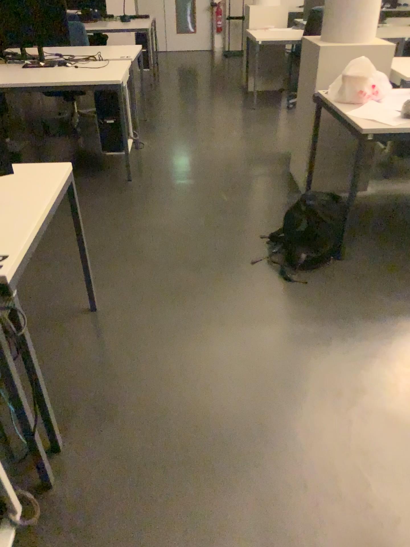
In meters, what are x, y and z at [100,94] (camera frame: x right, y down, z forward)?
(-0.78, -1.31, 3.42)

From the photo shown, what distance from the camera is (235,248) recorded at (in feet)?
8.77

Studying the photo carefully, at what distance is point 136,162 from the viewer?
151 inches

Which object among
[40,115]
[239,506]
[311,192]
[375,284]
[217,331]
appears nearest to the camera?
[239,506]

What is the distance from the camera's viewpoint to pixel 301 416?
1.66 metres

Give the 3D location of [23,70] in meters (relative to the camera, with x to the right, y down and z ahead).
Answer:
(-1.35, -1.47, 3.40)

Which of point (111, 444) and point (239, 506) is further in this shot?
point (111, 444)

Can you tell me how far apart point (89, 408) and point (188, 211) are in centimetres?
168

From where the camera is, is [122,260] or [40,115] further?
[40,115]

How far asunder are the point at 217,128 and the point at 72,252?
2.56 metres

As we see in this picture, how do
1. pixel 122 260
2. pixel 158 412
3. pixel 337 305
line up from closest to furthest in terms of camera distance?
1. pixel 158 412
2. pixel 337 305
3. pixel 122 260

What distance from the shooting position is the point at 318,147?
9.76ft

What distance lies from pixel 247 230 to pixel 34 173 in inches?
57.7

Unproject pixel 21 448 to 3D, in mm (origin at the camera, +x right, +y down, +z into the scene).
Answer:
(-558, 553, 1388)

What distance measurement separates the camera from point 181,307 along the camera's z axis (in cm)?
221

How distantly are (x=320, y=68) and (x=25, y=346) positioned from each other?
8.07ft

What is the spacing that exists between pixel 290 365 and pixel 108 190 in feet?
6.89

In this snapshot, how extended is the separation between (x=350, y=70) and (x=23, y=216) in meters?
1.93

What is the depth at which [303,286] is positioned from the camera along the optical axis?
233 centimetres

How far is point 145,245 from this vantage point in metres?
2.70

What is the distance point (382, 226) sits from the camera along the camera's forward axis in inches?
112

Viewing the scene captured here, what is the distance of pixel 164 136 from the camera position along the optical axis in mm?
4438

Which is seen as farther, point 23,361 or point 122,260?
point 122,260
